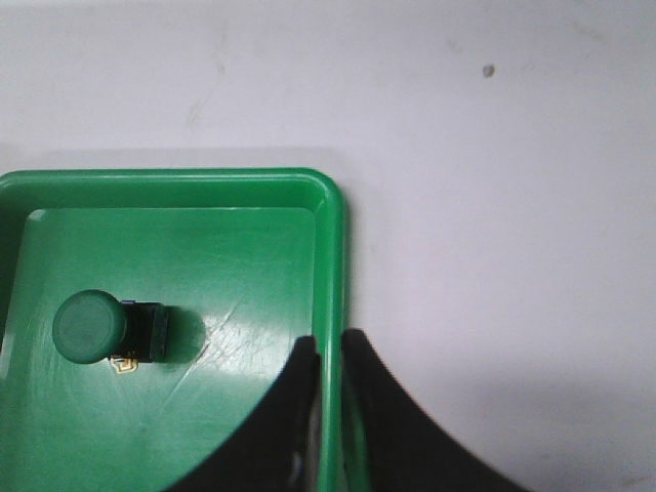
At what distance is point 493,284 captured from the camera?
0.334 meters

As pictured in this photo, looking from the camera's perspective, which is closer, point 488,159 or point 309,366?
point 309,366

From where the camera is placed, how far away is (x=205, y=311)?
34.4 centimetres

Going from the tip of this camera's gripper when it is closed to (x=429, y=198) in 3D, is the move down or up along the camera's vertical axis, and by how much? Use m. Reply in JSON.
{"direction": "up", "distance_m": 0.057}

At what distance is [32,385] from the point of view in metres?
0.337

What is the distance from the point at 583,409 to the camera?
0.310 meters

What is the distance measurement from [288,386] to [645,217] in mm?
335

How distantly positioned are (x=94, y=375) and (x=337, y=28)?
1.003 ft

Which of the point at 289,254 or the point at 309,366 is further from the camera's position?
the point at 289,254

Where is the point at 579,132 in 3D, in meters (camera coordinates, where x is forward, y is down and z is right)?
(0.358, -0.071, 0.179)

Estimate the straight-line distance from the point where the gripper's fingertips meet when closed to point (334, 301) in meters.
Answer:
0.198

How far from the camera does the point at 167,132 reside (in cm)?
38.0

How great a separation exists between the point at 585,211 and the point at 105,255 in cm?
33.3

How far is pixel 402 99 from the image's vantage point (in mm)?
375

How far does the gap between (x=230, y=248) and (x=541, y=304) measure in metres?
0.212

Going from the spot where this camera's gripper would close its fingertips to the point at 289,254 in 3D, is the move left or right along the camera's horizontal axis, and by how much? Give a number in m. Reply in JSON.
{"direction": "left", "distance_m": 0.028}

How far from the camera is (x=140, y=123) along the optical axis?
0.385 meters

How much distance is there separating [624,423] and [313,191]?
0.782ft

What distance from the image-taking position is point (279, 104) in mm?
379

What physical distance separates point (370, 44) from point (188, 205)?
7.24 inches

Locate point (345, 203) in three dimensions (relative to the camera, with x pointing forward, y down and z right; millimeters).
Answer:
(356, -22, 15)

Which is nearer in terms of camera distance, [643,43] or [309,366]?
[309,366]

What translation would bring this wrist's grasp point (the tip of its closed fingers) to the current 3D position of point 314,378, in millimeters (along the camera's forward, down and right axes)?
(-25, -6, -5)

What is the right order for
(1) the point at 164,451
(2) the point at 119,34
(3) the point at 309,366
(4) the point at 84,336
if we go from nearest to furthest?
1. (3) the point at 309,366
2. (4) the point at 84,336
3. (1) the point at 164,451
4. (2) the point at 119,34

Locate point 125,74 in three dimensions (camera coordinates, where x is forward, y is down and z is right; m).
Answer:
(0.398, -0.125, -0.156)

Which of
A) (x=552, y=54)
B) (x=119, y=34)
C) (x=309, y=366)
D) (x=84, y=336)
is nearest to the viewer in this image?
(x=309, y=366)

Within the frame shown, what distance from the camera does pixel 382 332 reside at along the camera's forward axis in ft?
1.087
